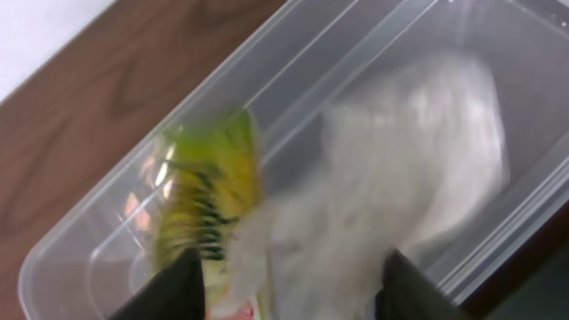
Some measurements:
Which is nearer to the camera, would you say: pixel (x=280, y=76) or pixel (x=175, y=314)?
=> Pixel (x=175, y=314)
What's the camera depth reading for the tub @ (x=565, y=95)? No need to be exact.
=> 9 inches
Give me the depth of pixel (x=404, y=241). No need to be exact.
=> 8 inches
